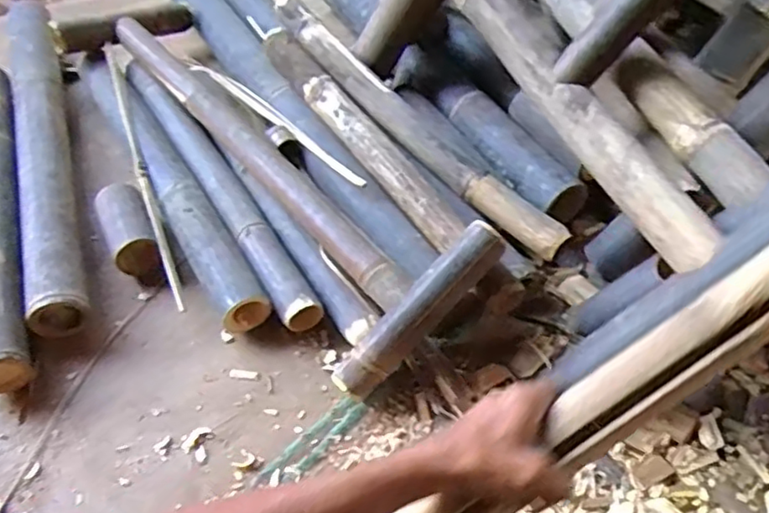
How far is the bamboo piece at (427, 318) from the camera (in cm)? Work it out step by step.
Edge pixels: (494, 229), (343, 391)
Actual span: about 28.0 cm
Apparent span = sqrt((494 - 343)^2 + (391 - 229)^2) = 221 px
Focal length: about 640 px
Distance = focal length * actual span / apparent span = 640 * 28.0 / 221 = 81.1 cm
